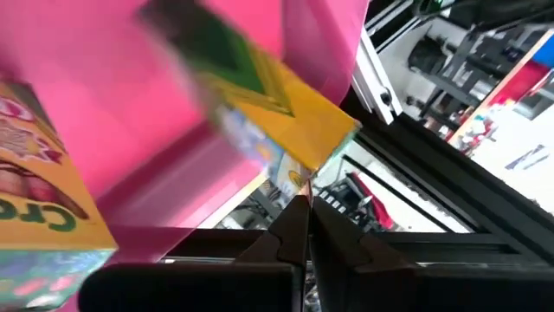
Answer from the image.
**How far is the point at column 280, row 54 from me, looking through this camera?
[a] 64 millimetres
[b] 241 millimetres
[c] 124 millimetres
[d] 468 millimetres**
[b]

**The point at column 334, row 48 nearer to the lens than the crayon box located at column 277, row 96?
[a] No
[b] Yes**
[a]

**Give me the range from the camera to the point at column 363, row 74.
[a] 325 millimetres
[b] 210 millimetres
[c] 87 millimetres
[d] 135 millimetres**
[b]

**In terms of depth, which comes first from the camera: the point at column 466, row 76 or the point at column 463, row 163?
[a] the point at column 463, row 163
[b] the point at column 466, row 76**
[a]

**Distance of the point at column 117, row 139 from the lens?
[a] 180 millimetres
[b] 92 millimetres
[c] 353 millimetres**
[a]

